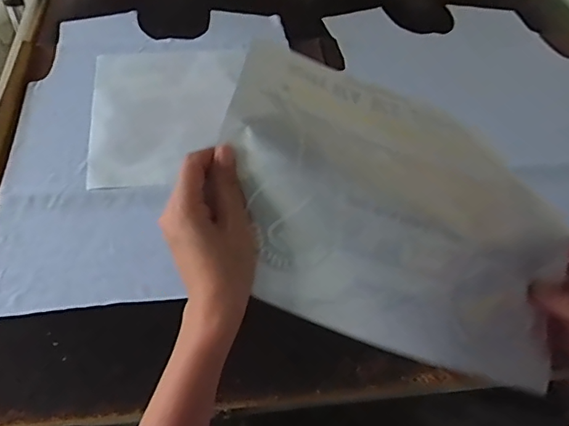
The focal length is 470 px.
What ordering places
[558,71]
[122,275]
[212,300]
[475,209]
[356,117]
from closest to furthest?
[212,300] < [475,209] < [356,117] < [122,275] < [558,71]

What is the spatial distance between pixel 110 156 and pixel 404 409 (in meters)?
0.606

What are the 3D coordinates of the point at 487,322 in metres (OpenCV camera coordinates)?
(0.154, 0.084, 0.372)

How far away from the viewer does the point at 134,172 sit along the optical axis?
74.6cm

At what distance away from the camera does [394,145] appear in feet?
1.497

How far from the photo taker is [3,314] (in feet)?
1.882

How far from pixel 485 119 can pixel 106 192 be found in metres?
0.900

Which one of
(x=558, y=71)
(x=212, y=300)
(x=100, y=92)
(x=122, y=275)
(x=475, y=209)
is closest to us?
(x=212, y=300)

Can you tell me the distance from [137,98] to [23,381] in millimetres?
530

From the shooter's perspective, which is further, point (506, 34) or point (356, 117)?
point (506, 34)

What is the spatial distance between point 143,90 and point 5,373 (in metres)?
0.550

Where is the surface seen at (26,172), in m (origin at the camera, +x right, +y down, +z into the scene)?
(-0.409, -0.065, 0.723)

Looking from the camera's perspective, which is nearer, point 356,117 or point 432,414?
point 356,117

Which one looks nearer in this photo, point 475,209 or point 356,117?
point 475,209

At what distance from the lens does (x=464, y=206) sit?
414 millimetres

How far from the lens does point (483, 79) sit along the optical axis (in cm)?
113.5

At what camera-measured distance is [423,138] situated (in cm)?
48.7

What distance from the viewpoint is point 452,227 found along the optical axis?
0.384m

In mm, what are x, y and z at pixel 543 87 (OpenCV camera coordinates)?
(572, -280, 1089)

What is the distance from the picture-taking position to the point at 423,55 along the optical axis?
1.156m

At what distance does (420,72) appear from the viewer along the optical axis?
1.180 m

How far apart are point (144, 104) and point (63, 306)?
423 millimetres

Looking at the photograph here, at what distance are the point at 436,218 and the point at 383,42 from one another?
35.15 inches
